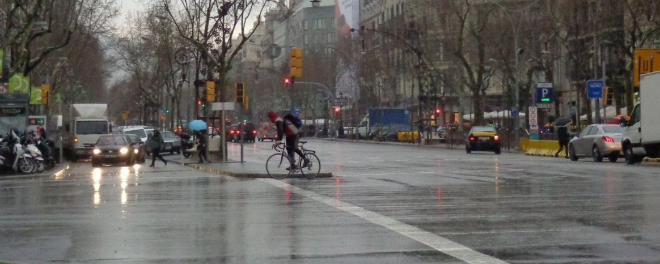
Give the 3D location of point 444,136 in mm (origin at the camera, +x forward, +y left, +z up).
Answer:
(77468, -8924, -376)

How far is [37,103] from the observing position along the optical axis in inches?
2542

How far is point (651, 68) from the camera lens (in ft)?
122

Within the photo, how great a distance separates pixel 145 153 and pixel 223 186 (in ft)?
97.6

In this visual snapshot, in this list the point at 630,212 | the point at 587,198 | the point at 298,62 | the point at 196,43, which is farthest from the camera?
the point at 196,43

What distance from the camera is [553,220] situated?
13784 mm

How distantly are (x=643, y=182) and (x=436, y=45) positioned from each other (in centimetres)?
5862

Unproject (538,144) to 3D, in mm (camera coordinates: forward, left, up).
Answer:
(49974, -10524, -614)

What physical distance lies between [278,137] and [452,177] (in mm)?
4598

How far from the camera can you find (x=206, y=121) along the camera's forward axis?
43.3m

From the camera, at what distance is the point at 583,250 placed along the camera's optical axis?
429 inches

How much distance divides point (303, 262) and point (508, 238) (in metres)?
2.92

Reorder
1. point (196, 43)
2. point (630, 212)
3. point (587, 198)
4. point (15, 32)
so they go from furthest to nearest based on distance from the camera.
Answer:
point (15, 32)
point (196, 43)
point (587, 198)
point (630, 212)

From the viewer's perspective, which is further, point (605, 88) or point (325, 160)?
point (605, 88)

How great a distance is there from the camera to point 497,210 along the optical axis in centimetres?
1541

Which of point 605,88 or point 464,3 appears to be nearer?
point 605,88

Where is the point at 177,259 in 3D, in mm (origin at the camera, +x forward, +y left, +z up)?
(10705, 1645, -1375)

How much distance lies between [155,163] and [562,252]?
1330 inches

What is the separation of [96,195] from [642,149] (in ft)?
63.0

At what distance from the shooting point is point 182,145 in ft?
163

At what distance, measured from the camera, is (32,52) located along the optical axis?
65.3m

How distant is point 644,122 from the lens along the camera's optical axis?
3186 centimetres

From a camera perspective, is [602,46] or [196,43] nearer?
[196,43]
